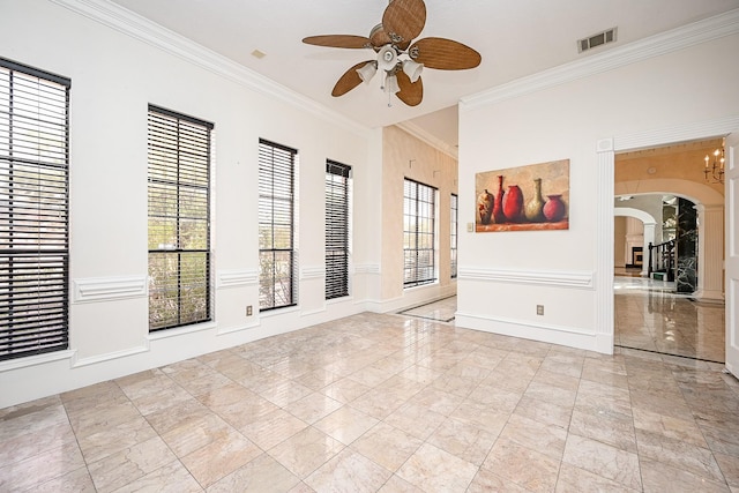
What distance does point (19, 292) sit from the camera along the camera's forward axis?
8.02 feet

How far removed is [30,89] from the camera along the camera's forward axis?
255cm

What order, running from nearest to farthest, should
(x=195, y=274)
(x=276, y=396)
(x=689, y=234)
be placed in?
(x=276, y=396)
(x=195, y=274)
(x=689, y=234)

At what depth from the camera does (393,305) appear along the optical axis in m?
5.98

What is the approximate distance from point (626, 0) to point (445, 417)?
3.95 m

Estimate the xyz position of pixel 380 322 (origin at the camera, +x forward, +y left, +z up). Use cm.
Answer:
(501, -18, -124)

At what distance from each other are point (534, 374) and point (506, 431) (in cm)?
116

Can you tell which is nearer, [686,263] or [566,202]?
[566,202]

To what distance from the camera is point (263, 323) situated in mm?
4168

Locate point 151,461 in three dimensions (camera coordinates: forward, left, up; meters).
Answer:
(1.81, 1.28, -1.26)

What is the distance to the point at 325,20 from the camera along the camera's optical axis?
10.1 ft

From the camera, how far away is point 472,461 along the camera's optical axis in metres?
1.81

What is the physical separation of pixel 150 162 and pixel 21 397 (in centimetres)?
226

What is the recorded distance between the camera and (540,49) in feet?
11.5

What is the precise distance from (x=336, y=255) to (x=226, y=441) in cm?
356

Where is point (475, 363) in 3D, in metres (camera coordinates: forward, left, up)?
(3.32, -1.14, -1.26)

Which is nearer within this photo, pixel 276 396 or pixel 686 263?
pixel 276 396

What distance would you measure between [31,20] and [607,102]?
5713mm

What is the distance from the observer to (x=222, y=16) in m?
3.03

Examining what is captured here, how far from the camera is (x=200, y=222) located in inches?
140

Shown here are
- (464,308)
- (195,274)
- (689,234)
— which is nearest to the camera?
(195,274)

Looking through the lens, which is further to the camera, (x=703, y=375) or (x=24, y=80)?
(x=703, y=375)

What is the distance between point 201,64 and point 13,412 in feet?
12.0
